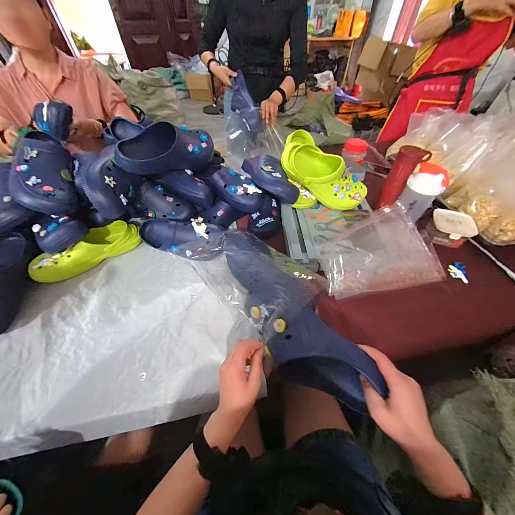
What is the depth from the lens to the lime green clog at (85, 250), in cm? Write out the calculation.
Edges: (30, 277), (138, 228)
Physical span across the line of sight ≈ 35.0 cm
Apparent span = sqrt((138 - 30)^2 + (277 - 228)^2) = 119 px
Focal length ≈ 220 px
Distance = focal length * physical span / apparent span = 220 * 35.0 / 119 = 64.7 cm
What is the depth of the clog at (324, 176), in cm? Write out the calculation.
Edges: (288, 144), (360, 205)
Physical span across the line of sight ≈ 27.9 cm
Apparent span = sqrt((360 - 288)^2 + (205 - 144)^2) = 94 px
Distance = focal length * physical span / apparent span = 220 * 27.9 / 94 = 65.3 cm
